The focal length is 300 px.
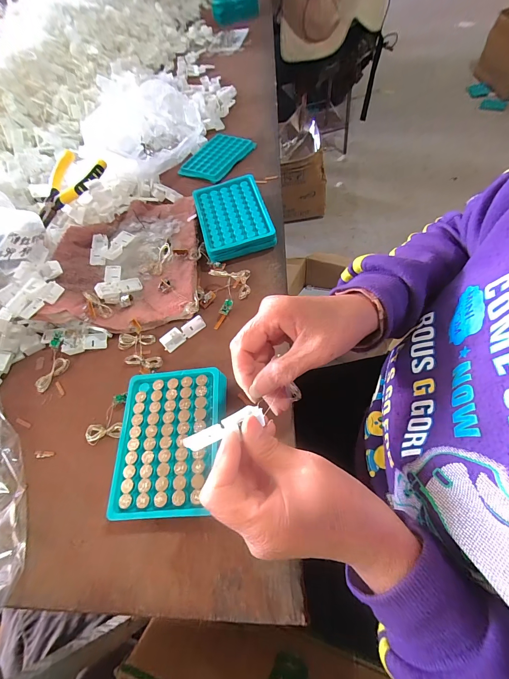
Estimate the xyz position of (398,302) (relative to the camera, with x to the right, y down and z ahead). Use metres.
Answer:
(0.122, -0.032, 0.255)

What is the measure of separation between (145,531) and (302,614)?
0.146 meters

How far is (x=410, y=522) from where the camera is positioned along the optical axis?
0.203m

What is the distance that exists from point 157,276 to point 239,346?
25.4cm

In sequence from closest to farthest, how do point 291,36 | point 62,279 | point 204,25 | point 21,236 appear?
point 21,236 → point 62,279 → point 204,25 → point 291,36

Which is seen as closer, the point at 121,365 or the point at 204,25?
the point at 121,365

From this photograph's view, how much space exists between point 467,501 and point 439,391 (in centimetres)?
8.0

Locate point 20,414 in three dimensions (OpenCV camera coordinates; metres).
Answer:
(-0.272, 0.087, 0.349)

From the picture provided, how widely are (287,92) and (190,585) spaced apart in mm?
1962

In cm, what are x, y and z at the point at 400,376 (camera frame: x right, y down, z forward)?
(13.5, 3.4, 27.9)

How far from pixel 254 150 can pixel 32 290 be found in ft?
1.428

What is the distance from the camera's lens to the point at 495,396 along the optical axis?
19.0 cm

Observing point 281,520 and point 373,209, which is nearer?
point 281,520

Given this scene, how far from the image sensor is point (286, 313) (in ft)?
0.696

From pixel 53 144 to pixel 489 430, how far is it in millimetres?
830

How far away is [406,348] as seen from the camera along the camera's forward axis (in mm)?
279

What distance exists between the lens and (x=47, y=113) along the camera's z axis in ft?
2.183

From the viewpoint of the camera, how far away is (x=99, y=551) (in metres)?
0.267

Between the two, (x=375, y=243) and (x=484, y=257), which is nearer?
(x=484, y=257)

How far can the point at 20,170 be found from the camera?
55.0cm

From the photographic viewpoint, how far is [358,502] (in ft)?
0.596

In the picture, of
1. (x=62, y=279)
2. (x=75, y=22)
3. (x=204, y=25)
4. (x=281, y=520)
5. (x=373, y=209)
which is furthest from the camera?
(x=373, y=209)

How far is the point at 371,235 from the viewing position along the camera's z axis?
149.1 cm
